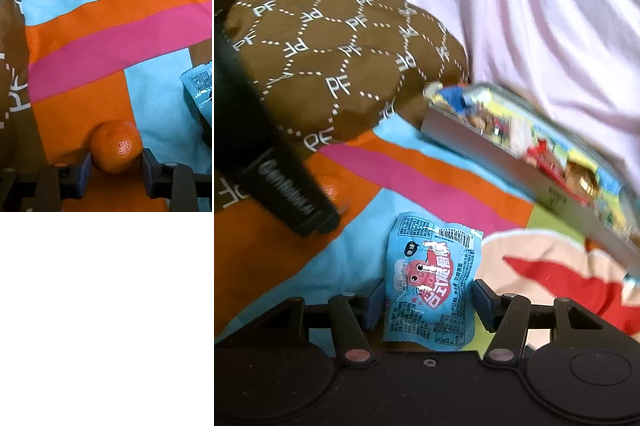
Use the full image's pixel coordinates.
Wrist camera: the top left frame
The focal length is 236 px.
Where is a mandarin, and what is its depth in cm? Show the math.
Location: (116, 146)
Edges: (107, 121), (124, 171)
Apparent size = sqrt((124 - 107)**2 + (171 - 121)**2) = 53 px
Real size ~ 3.4 cm
Distance from the camera = focal length * real size / apparent size = 236 * 3.4 / 53 = 15.1 cm
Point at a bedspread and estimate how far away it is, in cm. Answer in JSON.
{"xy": [114, 43], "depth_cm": 18.6}
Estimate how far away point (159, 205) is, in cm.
15.1
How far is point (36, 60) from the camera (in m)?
0.185
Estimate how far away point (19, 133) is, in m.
0.152
